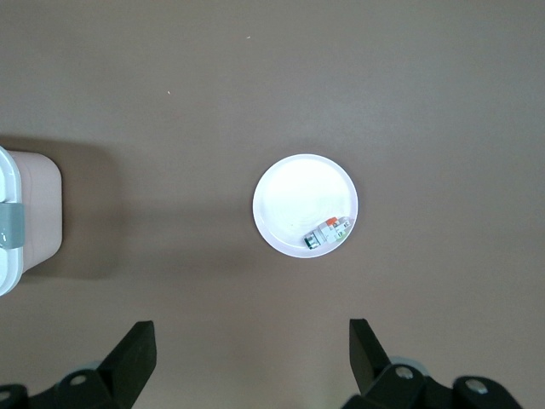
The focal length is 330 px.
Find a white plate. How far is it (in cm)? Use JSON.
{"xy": [289, 199], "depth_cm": 59.2}
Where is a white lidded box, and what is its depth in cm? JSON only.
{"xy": [26, 214], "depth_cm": 49.6}
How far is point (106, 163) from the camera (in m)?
0.599
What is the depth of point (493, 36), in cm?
54.5
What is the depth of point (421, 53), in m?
0.553
